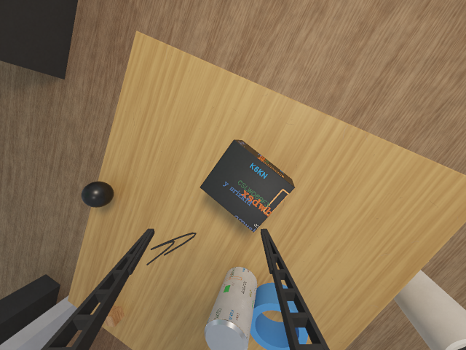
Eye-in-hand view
From the hand camera, give the can's vertical offset from the gripper centerline.
A. down: 0.191 m B. up: 0.191 m
A
Is the can still farther away than 0.03 m along the line the tool tip is pointing?
A. Yes B. No
A
Could you tell me the side and height adjustment to line the gripper up with the roll of tape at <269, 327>?
A. right: 0.093 m, up: 0.315 m B. left: 0.093 m, up: 0.315 m C. left: 0.093 m, down: 0.315 m D. right: 0.093 m, down: 0.315 m
D
How far across, left or right, is the box at <247, 184> from the jaws?
A. right: 0.044 m B. left: 0.044 m
A
Looking at the image, does the can sit to the right of the end effector?
A. No B. Yes
B
Shift the hand to face the surface at <151, 84>: how much over and up or down?
A. right: 0.133 m, up: 0.125 m B. left: 0.133 m, up: 0.125 m C. right: 0.133 m, down: 0.125 m D. left: 0.133 m, down: 0.125 m
B
Check the distance from my fingertips to the ball.
A. 0.070 m B. 0.032 m C. 0.337 m D. 0.154 m
C
